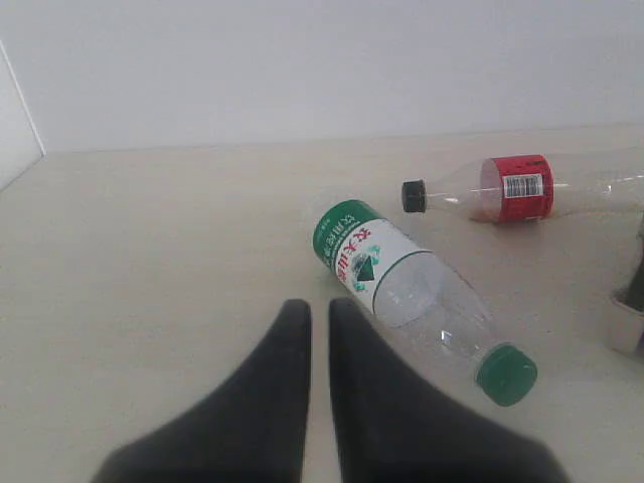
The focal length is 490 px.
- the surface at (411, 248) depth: 34 centimetres
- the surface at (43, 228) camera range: 52 centimetres
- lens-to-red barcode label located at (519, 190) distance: 45 centimetres
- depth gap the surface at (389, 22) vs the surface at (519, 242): 12 centimetres
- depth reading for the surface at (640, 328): 32 centimetres
